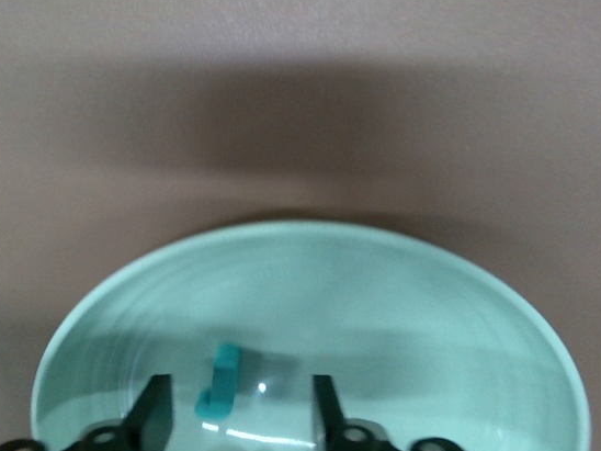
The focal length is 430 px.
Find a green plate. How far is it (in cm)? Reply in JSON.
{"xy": [408, 319], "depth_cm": 15.1}
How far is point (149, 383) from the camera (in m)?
0.15
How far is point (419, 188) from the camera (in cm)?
13.7
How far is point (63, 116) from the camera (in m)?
0.14
